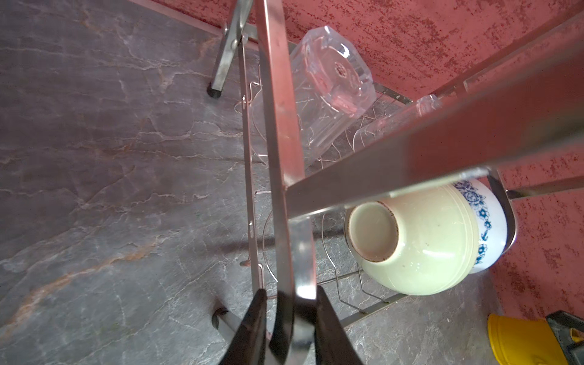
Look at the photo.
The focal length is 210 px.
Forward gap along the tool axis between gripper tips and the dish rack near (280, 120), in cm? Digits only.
3.1

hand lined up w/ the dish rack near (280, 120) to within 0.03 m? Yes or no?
no

